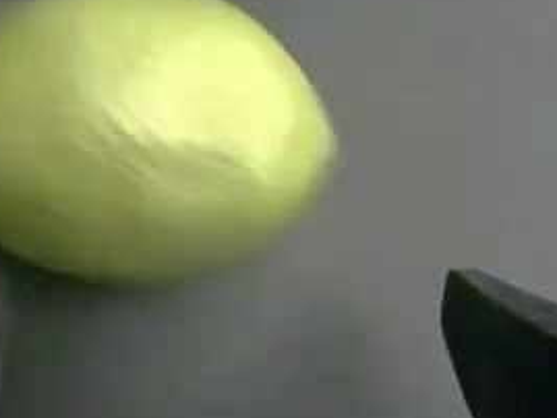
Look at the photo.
Distance of the green lime near [135, 125] from camera < 3.6 centimeters? No.
Please determine whether the surface at [396, 162] is closer to the camera than the surface at [531, 371]. No.
In this picture, how far from the camera is the surface at [471, 359]? A rough figure will do. Use a full sentence. The surface at [471, 359] sits 10 centimeters from the camera.
Estimate depth: the surface at [203, 170]. A rough figure will do. Use a full sentence. The estimated depth of the surface at [203, 170] from the camera is 9 centimeters.
distance camera the surface at [79, 203]
A rough figure will do. Use a full sentence. The z-distance from the camera to the surface at [79, 203] is 9 centimeters.
For the log: distance between the green lime near [135, 125] and the surface at [553, 330]? A rough figure will do. Use a full sentence. Between the green lime near [135, 125] and the surface at [553, 330], the distance is 6 centimeters.
camera to the surface at [75, 340] distance pls
A rough figure will do. Use a full sentence. The surface at [75, 340] lies at roughly 12 centimeters from the camera.
